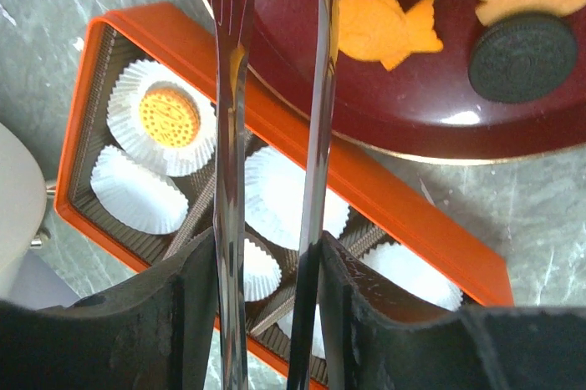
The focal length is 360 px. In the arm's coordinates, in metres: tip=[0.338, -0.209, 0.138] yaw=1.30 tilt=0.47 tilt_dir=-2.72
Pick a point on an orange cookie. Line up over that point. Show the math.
Orange cookie: at (168, 110)
Spot straight below the gripper: (269, 234)
Offset right in the picture ~ -0.122 m
Offset up in the picture ~ 0.006 m
Picture right, in the arm's axes = (cos(yaw), sin(yaw)) = (cos(1.30), sin(1.30)) = (0.267, 0.964)
Picture up, in the arm's axes = (-sin(yaw), cos(yaw)) = (-0.964, 0.267)
Move = offset right * picture right + offset up * picture up = -0.122 * (0.267, 0.964) + 0.006 * (-0.964, 0.267) = (-0.038, -0.116) m
New position = tip + move = (0.338, -0.209) + (-0.038, -0.116) = (0.300, -0.325) m
Length of the move = sqrt((-0.038)**2 + (-0.116)**2) = 0.122 m
Lined up before the move (within 0.02 m)? 0.122 >= 0.02, so no
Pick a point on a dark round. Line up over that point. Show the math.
Dark round: at (525, 53)
Spot straight below the gripper: (269, 234)
Offset right in the picture ~ 0.096 m
Offset up in the picture ~ 0.063 m
Picture right, in the arm's axes = (cos(yaw), sin(yaw)) = (cos(1.30), sin(1.30)) = (0.267, 0.964)
Picture up, in the arm's axes = (-sin(yaw), cos(yaw)) = (-0.964, 0.267)
Move = offset right * picture right + offset up * picture up = 0.096 * (0.267, 0.964) + 0.063 * (-0.964, 0.267) = (-0.035, 0.109) m
New position = tip + move = (0.338, -0.209) + (-0.035, 0.109) = (0.303, -0.100) m
Length of the move = sqrt((-0.035)**2 + 0.109**2) = 0.114 m
Lined up before the move (within 0.02 m)? 0.114 >= 0.02, so no
